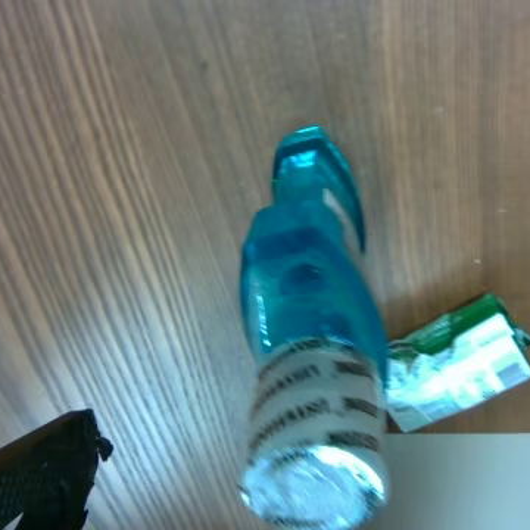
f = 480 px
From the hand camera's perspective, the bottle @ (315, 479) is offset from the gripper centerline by 0.4 inches down.
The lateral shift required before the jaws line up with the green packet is 2.8 inches to the right.
